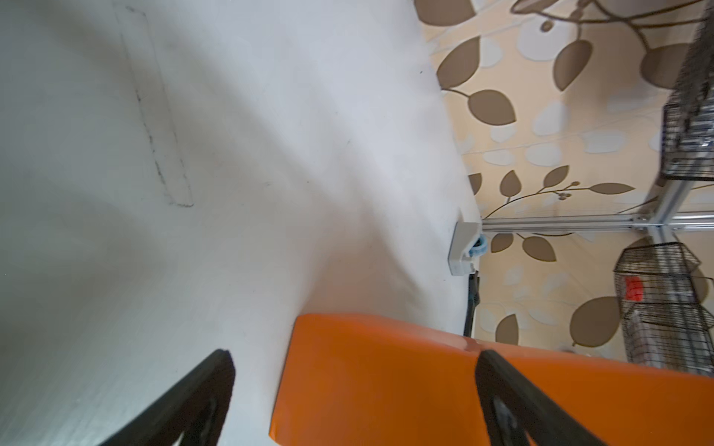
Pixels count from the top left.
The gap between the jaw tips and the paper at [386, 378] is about 0.055 m.
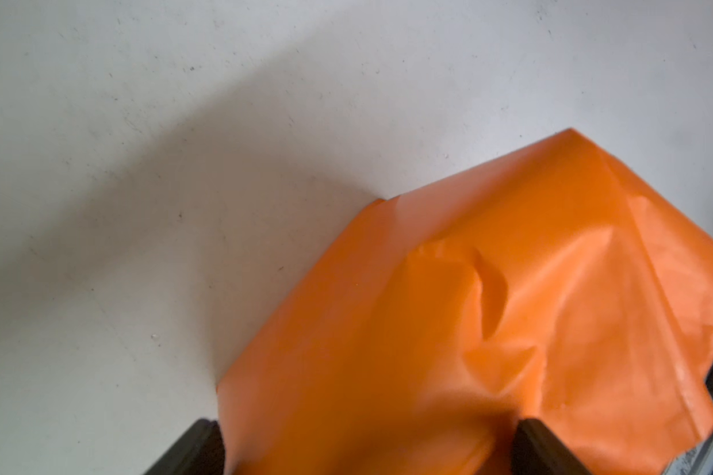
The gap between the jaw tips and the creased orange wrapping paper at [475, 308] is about 0.041 m.
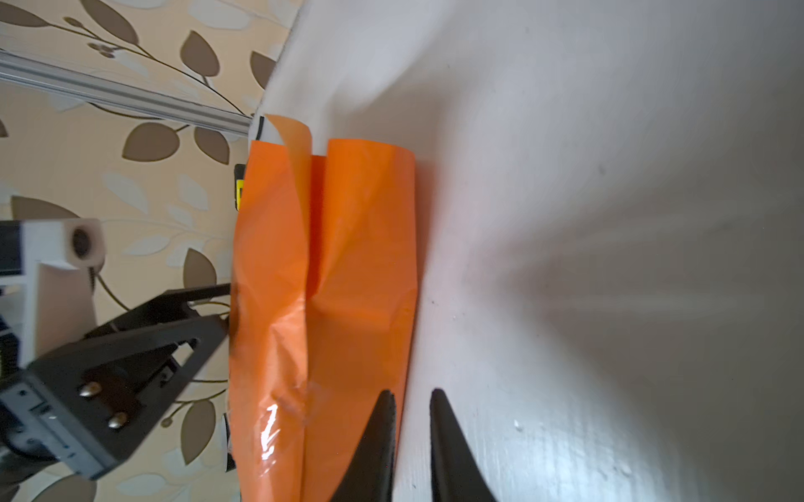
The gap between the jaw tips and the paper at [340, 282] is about 0.057 m.
